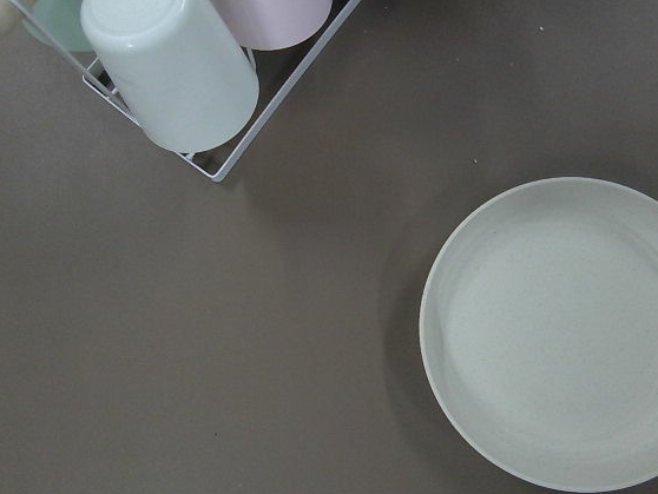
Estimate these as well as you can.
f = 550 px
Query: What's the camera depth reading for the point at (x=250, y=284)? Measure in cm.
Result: 39.6 centimetres.
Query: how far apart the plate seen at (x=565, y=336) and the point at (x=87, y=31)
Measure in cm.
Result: 34.0 centimetres.
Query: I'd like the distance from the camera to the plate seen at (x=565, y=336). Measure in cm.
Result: 37.6 centimetres.
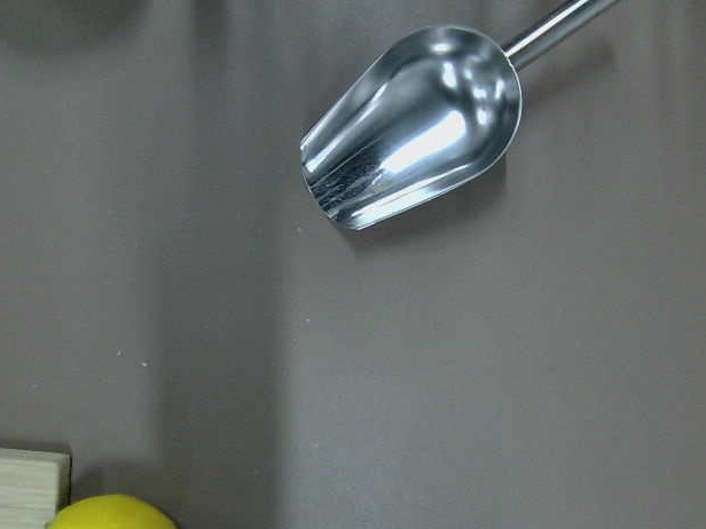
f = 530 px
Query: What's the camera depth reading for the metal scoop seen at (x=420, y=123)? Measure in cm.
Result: 34.0 centimetres.
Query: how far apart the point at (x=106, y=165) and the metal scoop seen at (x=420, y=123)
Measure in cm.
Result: 21.8 centimetres.
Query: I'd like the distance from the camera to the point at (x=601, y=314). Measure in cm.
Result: 36.4 centimetres.
